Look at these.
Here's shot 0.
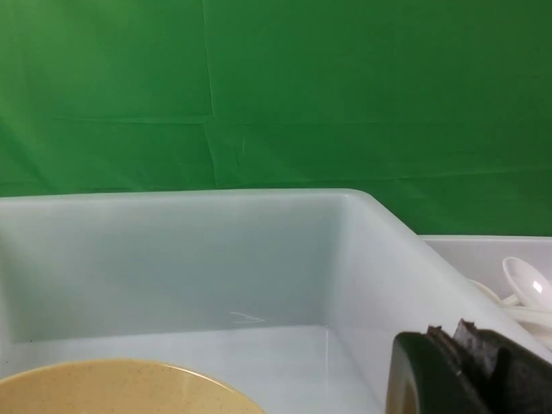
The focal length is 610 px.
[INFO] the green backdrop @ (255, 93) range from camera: 60.0 centimeters
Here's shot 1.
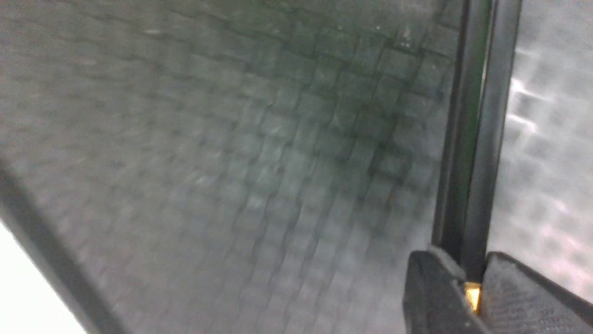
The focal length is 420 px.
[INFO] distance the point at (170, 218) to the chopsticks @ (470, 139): 11.6 centimeters
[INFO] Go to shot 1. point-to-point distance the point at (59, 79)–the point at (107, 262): 7.7 centimeters
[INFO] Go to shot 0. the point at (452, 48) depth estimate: 61.4 centimeters
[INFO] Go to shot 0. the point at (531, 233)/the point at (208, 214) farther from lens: the point at (531, 233)
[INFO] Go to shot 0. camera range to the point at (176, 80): 58.5 centimeters
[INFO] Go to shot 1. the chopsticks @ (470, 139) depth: 11.0 centimeters
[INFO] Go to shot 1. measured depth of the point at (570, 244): 14.2 centimeters
